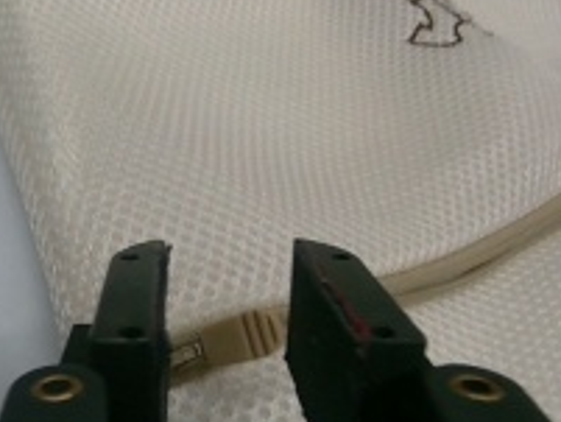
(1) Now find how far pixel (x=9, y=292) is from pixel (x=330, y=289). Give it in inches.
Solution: roughly 3.8 inches
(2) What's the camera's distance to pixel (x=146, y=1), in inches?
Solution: Estimated at 8.8 inches.
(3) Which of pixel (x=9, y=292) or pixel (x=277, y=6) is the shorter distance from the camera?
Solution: Pixel (x=9, y=292).
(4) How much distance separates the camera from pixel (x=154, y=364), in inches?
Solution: Looks like 2.9 inches.
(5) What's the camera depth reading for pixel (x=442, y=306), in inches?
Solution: Close to 7.3 inches.
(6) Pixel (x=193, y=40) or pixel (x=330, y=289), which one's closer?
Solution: pixel (x=330, y=289)
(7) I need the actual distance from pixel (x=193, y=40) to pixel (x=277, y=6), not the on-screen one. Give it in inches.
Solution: Looks like 1.7 inches.
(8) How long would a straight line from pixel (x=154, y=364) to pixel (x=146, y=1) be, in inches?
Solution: Around 7.1 inches.
